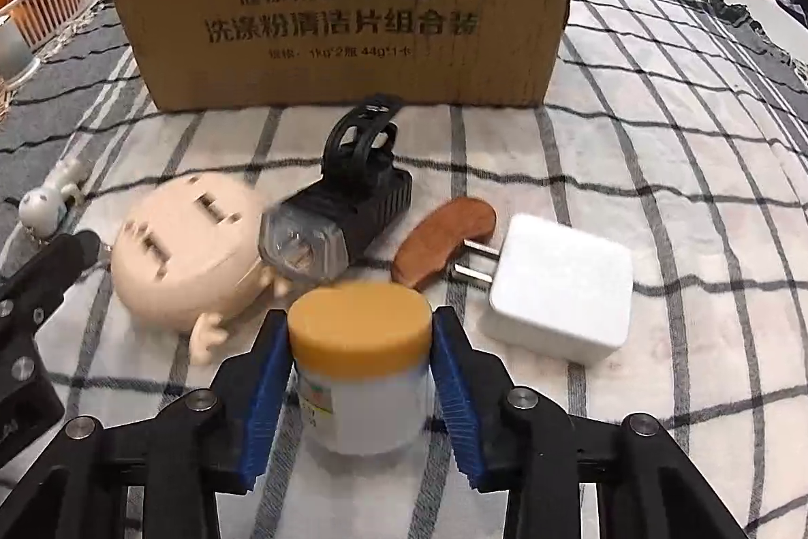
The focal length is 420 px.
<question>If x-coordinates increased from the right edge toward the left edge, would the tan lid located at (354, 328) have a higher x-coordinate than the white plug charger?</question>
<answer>yes</answer>
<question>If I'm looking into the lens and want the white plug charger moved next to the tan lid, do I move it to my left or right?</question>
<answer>right</answer>
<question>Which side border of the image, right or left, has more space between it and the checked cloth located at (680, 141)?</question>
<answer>left</answer>
